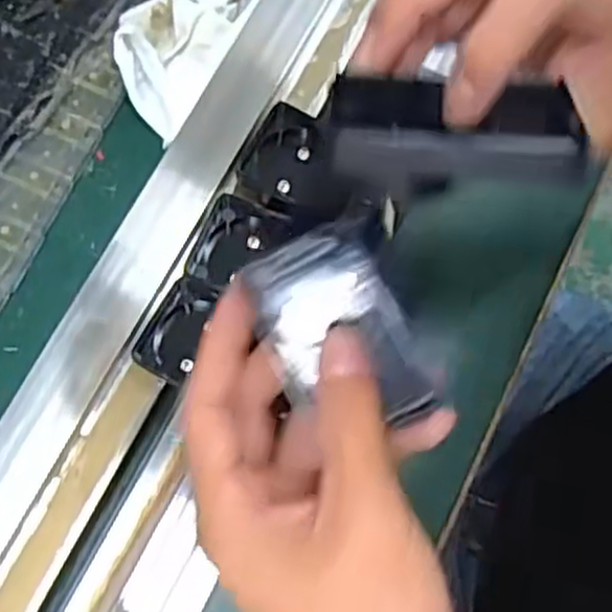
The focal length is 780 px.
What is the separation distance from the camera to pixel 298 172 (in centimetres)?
36.7

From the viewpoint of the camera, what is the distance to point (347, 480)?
24.5 centimetres

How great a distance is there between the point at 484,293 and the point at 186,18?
8.62 inches

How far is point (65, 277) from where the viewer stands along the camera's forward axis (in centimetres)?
39.7

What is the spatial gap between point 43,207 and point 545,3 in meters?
0.28

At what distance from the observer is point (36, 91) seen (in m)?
0.41

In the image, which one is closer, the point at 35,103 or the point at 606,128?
the point at 606,128

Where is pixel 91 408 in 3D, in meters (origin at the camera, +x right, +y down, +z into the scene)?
(-0.091, 0.044, 0.328)

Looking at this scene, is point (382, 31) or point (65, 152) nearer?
point (382, 31)

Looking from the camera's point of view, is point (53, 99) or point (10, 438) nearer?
point (10, 438)

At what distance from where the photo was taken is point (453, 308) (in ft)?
1.33

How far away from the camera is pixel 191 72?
41.9 cm

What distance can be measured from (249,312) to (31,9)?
0.26 metres

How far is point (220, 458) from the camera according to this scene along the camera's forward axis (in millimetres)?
258

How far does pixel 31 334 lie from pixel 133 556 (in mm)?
132

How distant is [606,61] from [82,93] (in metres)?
0.27

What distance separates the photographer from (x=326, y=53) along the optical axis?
39.0cm

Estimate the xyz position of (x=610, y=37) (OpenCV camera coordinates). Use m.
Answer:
(0.096, -0.086, 0.253)

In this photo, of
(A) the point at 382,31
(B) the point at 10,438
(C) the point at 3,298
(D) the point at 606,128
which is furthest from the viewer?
(C) the point at 3,298

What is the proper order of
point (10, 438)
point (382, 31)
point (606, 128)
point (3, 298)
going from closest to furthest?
point (382, 31) → point (606, 128) → point (10, 438) → point (3, 298)

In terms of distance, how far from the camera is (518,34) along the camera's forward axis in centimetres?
22.4

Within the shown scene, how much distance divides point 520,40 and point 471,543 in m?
0.40

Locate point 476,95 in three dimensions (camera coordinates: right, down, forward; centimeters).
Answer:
(5.0, -6.2, 23.3)
